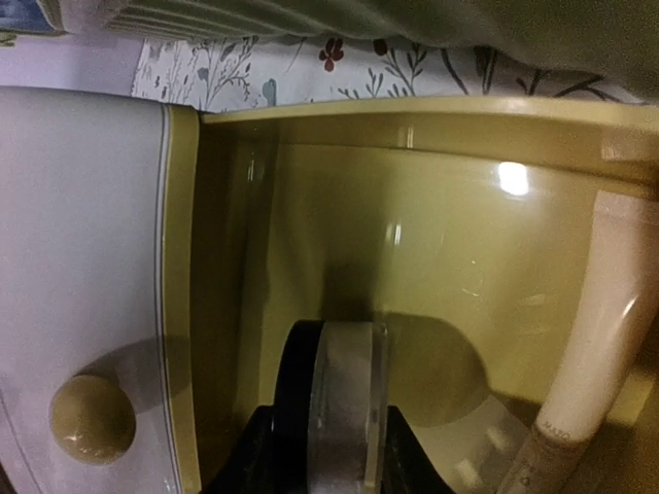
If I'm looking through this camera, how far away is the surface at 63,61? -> 35.0 cm
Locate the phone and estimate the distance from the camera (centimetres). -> not in the image
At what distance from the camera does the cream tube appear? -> 8.1 cm
